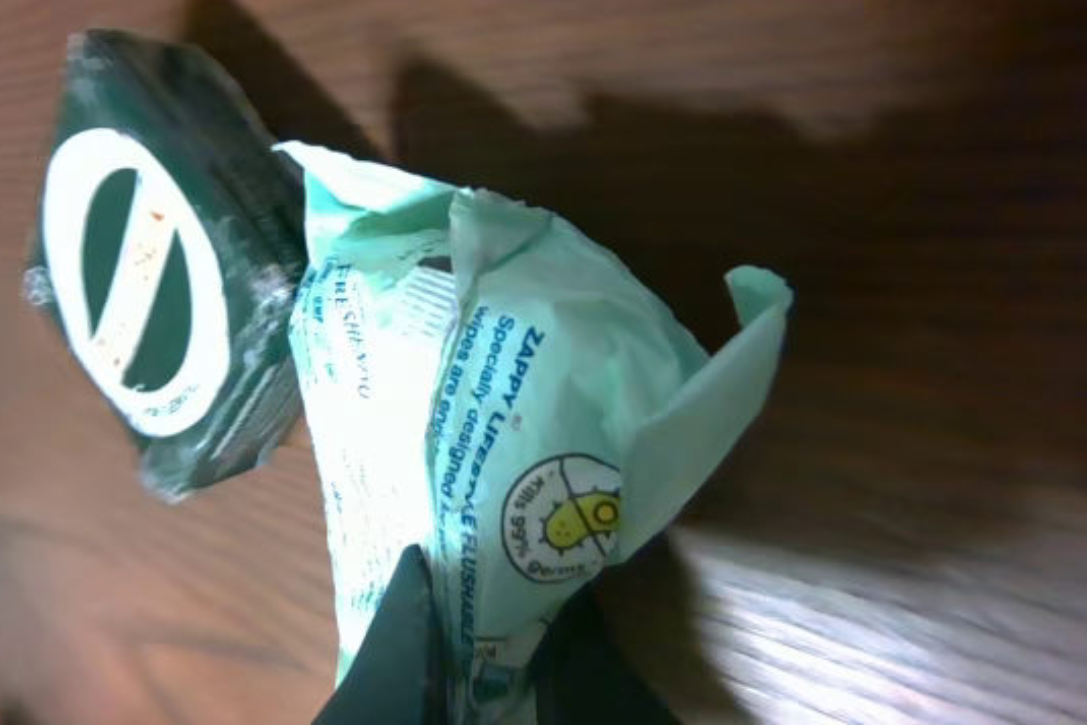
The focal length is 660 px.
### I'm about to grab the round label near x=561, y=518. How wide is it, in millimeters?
The round label near x=561, y=518: about 12 millimeters.

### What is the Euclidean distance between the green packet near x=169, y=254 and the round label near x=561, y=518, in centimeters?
Estimated: 7.9 centimeters.

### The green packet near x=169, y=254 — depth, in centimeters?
10.8 centimeters or so.

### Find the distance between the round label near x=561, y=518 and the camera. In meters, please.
It's roughly 0.067 meters from the lens.

